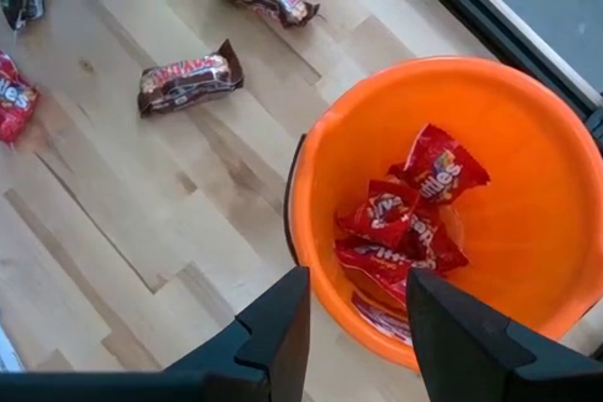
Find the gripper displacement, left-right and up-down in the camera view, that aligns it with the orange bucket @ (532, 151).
110 millimeters right / 10 millimeters up
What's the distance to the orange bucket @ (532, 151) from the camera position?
241 millimeters
